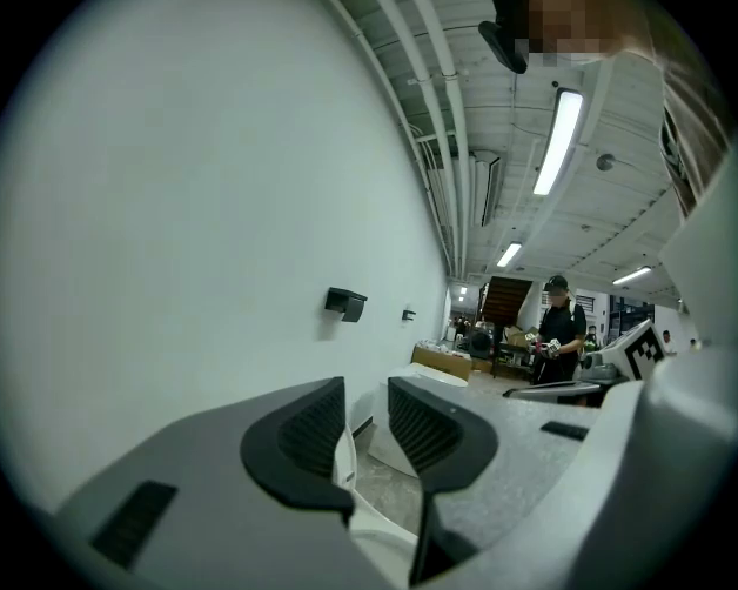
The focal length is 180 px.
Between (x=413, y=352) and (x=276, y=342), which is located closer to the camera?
(x=276, y=342)

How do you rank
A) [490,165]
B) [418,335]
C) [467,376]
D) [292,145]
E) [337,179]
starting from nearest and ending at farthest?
[292,145]
[337,179]
[490,165]
[467,376]
[418,335]

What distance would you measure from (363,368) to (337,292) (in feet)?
2.215

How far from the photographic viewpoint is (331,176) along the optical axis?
653mm

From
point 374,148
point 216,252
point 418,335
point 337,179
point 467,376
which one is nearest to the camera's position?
point 216,252

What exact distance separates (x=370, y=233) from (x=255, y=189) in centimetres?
67.0

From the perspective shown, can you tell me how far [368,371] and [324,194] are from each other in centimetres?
115.2

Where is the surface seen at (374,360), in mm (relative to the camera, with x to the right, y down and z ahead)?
(40, 496, 1301)

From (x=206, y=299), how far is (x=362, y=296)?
59.6cm

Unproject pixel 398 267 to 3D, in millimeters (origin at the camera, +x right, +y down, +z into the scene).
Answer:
(250, -231, 1455)

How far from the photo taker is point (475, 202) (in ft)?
6.458

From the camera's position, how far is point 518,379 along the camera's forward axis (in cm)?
347.9

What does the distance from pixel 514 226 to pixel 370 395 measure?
11.317ft

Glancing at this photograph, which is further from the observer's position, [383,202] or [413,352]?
[413,352]

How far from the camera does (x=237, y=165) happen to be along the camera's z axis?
1.140 ft

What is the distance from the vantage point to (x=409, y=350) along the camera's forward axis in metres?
2.268

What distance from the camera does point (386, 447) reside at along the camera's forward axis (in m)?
1.010

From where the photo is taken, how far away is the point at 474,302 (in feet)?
18.486

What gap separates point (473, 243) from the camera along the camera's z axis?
355.2cm

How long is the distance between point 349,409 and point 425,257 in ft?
6.424

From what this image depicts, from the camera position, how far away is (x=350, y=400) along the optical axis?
42.13 inches

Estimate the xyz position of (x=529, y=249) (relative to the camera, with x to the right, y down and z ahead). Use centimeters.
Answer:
(333.1, -93.8, 288.7)

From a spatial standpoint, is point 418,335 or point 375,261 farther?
point 418,335
